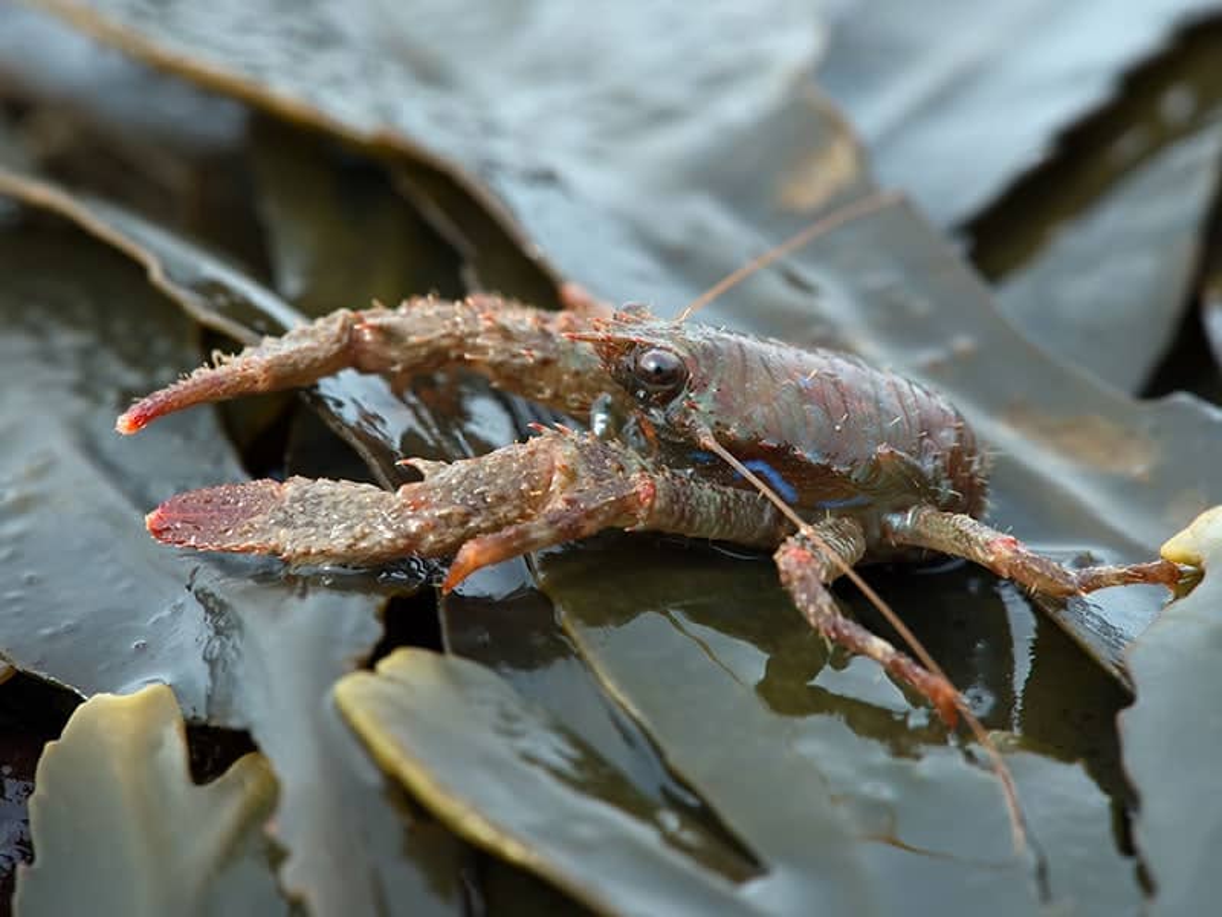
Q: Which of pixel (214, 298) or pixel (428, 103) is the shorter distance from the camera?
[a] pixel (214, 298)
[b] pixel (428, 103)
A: [a]
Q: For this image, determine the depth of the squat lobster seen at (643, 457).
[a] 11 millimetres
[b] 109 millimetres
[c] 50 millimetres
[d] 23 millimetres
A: [b]
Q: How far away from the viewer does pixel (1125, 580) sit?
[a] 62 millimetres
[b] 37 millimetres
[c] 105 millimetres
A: [c]
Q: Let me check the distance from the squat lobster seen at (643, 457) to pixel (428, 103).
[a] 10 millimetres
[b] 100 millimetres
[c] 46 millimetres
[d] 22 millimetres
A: [c]
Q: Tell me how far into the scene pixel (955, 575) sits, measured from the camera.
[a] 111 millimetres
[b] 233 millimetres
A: [a]
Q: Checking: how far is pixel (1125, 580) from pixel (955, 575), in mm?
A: 10 millimetres
